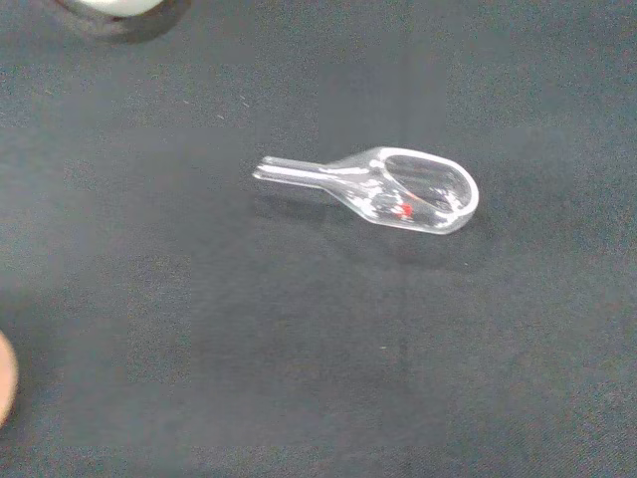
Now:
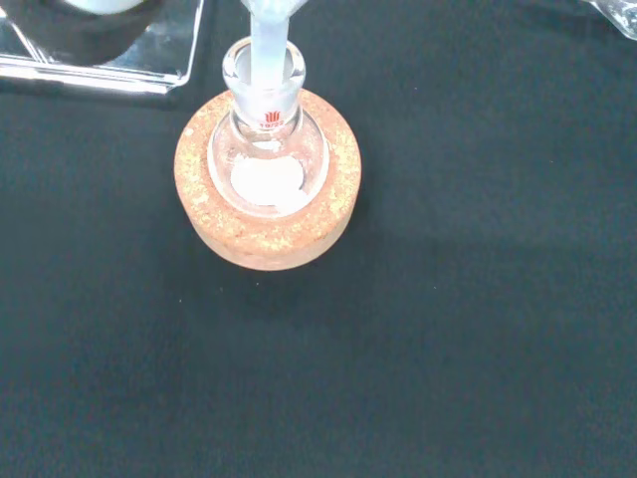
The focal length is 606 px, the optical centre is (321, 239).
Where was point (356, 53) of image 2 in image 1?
[73, 249]
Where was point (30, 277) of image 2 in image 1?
out of view
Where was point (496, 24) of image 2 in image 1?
[230, 216]
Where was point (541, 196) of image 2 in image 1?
[234, 402]
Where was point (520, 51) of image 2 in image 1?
[249, 241]
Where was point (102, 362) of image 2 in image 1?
out of view
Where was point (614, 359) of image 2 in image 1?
out of view
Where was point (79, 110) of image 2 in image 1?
out of view
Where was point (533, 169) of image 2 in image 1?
[233, 369]
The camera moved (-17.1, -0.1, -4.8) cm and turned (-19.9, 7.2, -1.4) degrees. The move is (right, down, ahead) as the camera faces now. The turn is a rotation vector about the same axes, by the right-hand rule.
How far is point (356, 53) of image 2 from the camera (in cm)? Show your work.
Same point in image 1: (73, 249)
Lens distortion: small
Corrected for the turn = (73, 249) rotated by (19.9, -7.2, 1.4) degrees = (-38, 16)
Shift in x = -38 - 356 = -394 px
Pixels from centre = -38 - 321 = -359 px
Depth = (focal length · move right - pixels from centre · move ahead) / shift = (606 · (-17.1) - (-359) · (-4.8)) / (-394) = (-10362.6 - 1723.2) / (-394) = -12085.8 / (-394) = 30.7 cm
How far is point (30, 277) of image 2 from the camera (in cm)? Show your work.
Same point in image 1: out of view, so can't triangulate
Depth by eye ≈ 26.5 cm
